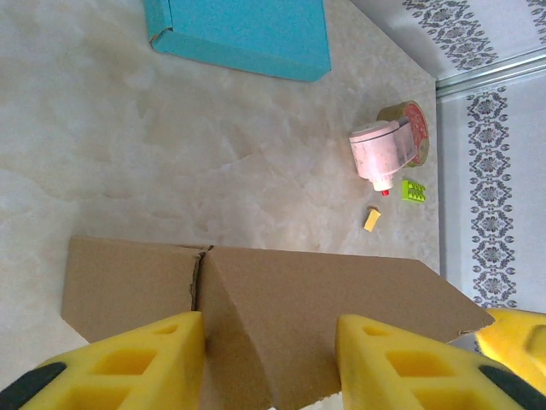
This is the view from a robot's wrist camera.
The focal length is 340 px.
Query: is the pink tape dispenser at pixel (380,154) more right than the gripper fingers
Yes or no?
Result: Yes
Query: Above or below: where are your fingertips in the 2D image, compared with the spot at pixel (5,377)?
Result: Above
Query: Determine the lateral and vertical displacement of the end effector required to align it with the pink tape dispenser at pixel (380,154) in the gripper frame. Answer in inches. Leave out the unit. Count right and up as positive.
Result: [5.2, -1.9]
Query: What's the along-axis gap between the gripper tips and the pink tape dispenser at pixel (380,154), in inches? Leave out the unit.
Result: 12.8
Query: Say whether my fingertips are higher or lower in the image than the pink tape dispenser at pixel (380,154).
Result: Lower
